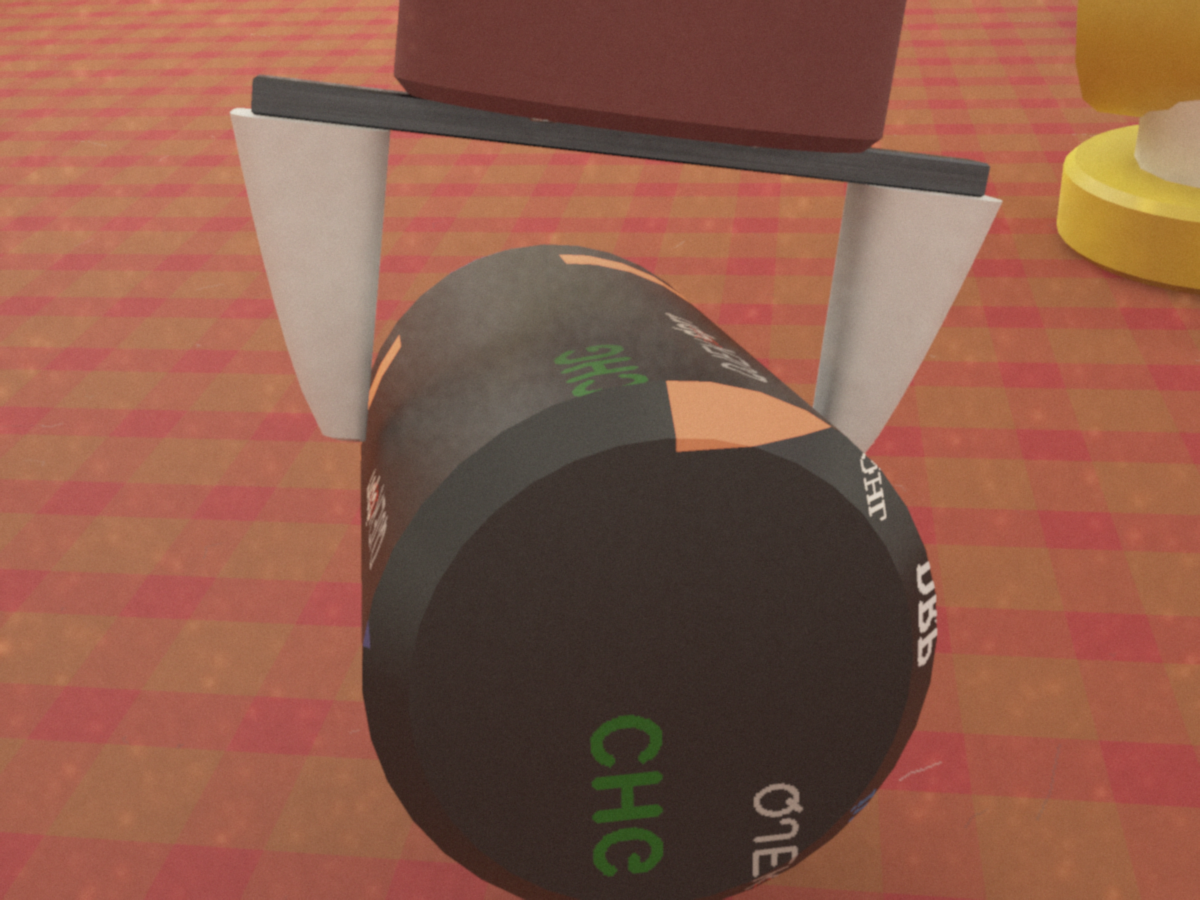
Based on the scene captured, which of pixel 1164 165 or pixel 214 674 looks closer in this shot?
pixel 214 674

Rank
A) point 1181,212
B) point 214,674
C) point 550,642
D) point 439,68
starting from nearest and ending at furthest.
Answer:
point 550,642 < point 439,68 < point 214,674 < point 1181,212

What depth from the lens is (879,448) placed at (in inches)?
17.84

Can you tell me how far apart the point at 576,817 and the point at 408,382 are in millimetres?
83

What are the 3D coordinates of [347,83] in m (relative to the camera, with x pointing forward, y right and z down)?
(0.921, -0.169, -0.245)

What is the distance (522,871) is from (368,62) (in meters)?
0.86

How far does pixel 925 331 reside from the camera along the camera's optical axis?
0.24 m

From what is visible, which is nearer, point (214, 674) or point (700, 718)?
point (700, 718)

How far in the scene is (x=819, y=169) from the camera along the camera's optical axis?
9.30 inches

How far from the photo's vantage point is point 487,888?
294mm

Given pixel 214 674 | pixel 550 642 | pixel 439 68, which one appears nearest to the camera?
pixel 550 642

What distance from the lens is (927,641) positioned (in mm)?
195

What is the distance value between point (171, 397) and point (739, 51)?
367 mm

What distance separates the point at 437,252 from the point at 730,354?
44.1cm

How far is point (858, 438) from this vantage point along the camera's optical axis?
0.25 meters

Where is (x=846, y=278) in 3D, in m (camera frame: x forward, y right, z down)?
(0.245, 0.044, -0.030)

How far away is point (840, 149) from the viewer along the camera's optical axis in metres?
0.21

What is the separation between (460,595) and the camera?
177 millimetres

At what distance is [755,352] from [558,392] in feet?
1.14

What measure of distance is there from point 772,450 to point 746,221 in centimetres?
48.5

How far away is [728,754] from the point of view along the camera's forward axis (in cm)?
19.1

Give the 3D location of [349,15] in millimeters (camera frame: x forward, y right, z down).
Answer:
(1122, -204, -353)
